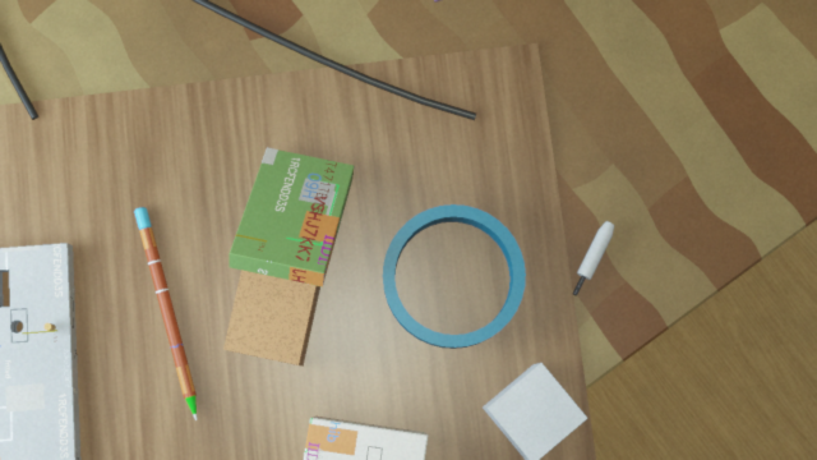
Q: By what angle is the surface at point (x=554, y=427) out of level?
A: about 0°
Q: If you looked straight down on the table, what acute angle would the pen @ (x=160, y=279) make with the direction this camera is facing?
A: about 19°
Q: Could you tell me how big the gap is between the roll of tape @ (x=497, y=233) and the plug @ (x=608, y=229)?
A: about 0.03 m
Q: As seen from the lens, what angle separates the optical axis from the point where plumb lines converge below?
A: about 8°
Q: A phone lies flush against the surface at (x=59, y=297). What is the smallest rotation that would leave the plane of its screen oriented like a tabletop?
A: about 0°
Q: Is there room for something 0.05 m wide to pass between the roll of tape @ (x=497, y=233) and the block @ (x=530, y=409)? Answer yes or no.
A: no
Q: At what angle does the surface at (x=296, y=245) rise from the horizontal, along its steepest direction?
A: about 32°
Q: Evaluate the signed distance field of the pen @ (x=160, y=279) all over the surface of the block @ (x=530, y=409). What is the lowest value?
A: about 0.18 m
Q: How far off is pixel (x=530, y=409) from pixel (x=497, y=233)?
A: about 0.11 m
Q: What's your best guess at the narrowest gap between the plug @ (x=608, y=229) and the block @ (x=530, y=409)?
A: about 0.05 m
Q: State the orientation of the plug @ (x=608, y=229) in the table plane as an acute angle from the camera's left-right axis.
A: about 63°
